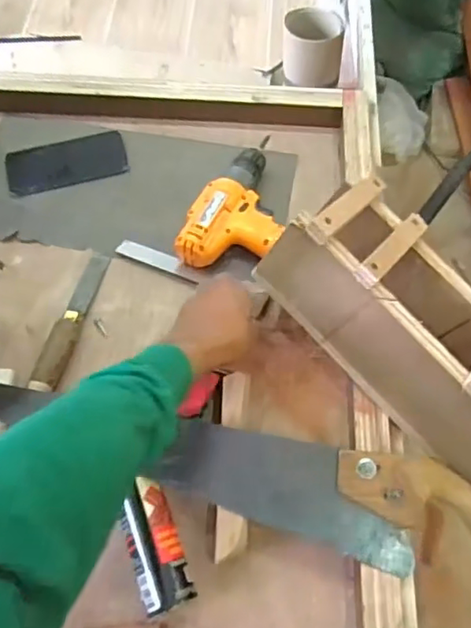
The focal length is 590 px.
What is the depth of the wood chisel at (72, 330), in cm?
68.2
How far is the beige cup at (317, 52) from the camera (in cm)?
114.2
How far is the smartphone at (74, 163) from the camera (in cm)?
80.5
